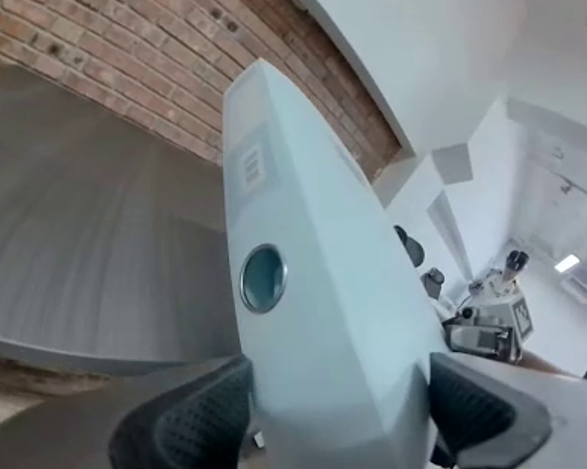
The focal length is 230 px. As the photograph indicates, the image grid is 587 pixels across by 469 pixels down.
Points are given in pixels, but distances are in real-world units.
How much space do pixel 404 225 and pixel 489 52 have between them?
1.319 metres

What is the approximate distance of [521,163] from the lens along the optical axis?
2.064 meters

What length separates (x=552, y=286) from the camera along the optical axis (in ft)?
9.177

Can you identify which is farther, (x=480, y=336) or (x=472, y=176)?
(x=472, y=176)

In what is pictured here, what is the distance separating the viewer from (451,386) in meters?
0.072

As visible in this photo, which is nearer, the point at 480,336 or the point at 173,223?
the point at 480,336

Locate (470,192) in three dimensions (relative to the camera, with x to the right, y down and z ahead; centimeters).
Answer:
(162.1, -42.1, 170.7)

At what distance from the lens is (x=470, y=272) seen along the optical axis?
330.6 centimetres

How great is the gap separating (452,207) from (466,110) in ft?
3.003

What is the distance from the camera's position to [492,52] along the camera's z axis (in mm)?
902

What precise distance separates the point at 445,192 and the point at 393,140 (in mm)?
665

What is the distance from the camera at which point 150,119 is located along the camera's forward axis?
72.9 centimetres

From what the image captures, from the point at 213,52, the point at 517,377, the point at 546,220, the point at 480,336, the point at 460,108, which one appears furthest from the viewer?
the point at 546,220

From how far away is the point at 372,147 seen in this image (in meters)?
1.214

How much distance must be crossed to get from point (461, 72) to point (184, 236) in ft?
5.097

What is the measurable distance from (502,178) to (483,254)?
1.762 metres

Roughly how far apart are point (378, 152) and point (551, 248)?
5.110 m

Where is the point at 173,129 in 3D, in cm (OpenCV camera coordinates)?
(-44.5, -37.6, 78.3)

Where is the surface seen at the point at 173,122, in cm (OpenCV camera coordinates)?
(-44.2, -39.9, 76.9)

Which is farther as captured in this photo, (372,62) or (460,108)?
(460,108)

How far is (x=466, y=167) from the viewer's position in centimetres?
115.5

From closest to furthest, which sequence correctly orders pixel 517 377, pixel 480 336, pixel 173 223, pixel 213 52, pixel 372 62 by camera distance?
pixel 517 377 → pixel 480 336 → pixel 173 223 → pixel 213 52 → pixel 372 62

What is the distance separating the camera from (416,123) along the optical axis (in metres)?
1.039
